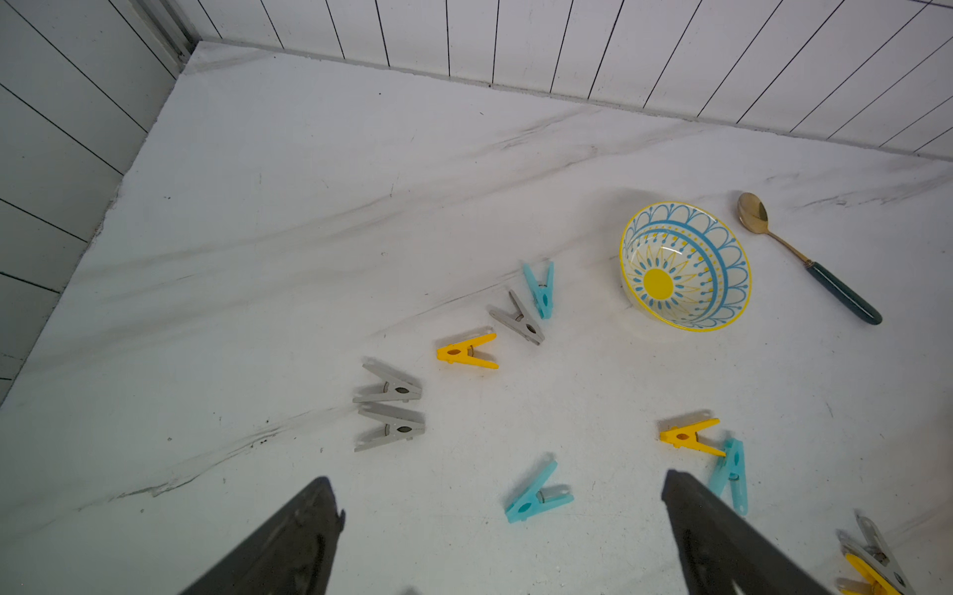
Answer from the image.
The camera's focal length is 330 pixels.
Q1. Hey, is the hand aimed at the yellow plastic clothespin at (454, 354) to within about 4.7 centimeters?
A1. no

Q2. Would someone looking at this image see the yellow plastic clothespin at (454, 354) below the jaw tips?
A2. No.

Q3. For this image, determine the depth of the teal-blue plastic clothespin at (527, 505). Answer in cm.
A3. That's 26.9 centimeters.

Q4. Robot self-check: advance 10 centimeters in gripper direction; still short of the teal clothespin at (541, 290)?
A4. yes

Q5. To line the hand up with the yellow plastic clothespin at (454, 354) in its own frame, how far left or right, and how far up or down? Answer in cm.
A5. Move the gripper 3.2 centimeters left and 9.1 centimeters down.

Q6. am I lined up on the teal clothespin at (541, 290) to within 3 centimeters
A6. no

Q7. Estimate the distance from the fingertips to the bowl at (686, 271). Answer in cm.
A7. About 32.8 centimeters.

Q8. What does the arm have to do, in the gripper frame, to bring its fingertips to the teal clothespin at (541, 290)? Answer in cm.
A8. In the gripper's frame, the offset from the fingertips to the teal clothespin at (541, 290) is 4.9 centimeters right, 5.3 centimeters down and 23.2 centimeters forward.

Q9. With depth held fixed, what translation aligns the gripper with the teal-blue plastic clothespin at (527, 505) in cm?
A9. Shift 3.0 centimeters right and 17.3 centimeters down.

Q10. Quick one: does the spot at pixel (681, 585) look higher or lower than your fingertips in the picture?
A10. In the picture, the spot at pixel (681, 585) appears lower than the fingertips.

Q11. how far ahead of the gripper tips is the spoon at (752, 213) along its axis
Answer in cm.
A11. 31.7 centimeters along the approach axis.

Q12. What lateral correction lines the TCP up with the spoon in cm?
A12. From here, 29.7 centimeters right.

